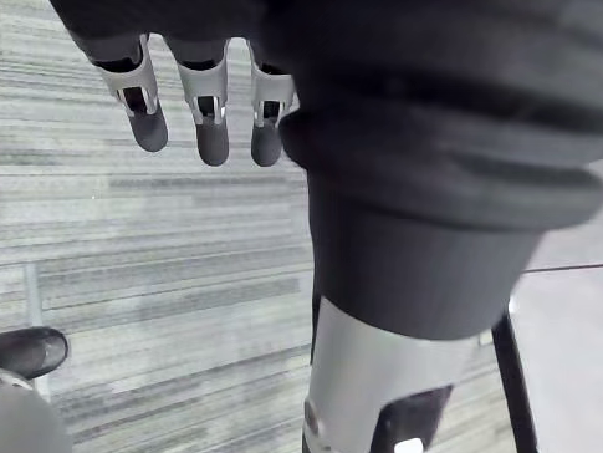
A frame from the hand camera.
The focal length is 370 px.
How far does the camera sit from the surface at (253, 243)? [centimeters] Roughly is fine. Format: JSON
Answer: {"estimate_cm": 68}
Please determine whether the surface at (124, 346) is closer to the camera than the surface at (522, 71). Format: JSON
Answer: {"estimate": false}
checking depth order, the surface at (255, 213) or the surface at (40, 187) nearer the camera? Format: JSON
Answer: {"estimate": "surface at (40, 187)"}
For this image, determine the depth of the surface at (175, 268). [centimeters] Roughly is fine. Format: JSON
Answer: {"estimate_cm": 61}
What is the distance between the camera and the surface at (159, 253)? [centimeters] Roughly is fine. Format: JSON
Answer: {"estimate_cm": 60}
Measure how far the surface at (159, 253) and the surface at (522, 71) are from each other. [centimeters] Roughly is fine. Format: JSON
Answer: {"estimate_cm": 61}
